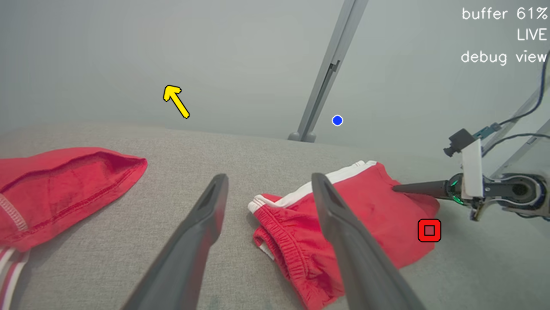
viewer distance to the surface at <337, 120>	80 cm
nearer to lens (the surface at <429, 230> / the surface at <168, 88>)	The surface at <429, 230>
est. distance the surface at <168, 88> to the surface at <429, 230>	66 cm
